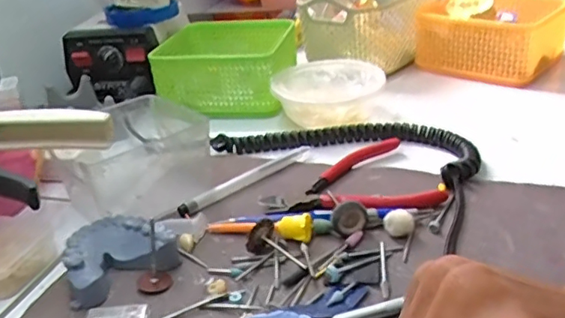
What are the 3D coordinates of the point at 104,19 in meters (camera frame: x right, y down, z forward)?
(-0.189, -0.147, 0.593)

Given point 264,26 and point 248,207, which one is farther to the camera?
point 264,26

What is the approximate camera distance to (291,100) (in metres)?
0.49

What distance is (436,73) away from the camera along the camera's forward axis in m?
0.62

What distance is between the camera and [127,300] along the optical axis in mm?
330

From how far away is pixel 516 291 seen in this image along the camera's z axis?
0.539 ft

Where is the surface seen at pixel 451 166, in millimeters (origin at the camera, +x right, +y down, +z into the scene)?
(124, 6, 409)

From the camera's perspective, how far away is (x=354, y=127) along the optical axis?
485 mm

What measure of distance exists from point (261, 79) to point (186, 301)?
10.28 inches

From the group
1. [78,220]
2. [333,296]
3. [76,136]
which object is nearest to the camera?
[333,296]

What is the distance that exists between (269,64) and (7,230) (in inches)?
10.53

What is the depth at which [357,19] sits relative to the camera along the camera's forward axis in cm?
56.5

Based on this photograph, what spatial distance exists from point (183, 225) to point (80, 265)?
0.07 metres

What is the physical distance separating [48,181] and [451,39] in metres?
0.42

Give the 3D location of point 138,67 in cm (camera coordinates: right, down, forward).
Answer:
(-14.8, -9.3, 57.2)

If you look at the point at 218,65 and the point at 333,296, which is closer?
the point at 333,296

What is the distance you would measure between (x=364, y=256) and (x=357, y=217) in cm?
2.7

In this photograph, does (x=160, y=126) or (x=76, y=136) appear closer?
(x=76, y=136)

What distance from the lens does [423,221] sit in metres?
0.38

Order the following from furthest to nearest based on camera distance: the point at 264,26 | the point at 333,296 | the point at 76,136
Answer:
the point at 264,26
the point at 76,136
the point at 333,296

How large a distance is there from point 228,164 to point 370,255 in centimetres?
16.2

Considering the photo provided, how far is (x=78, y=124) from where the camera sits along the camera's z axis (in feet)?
1.25

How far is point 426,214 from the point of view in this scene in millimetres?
380
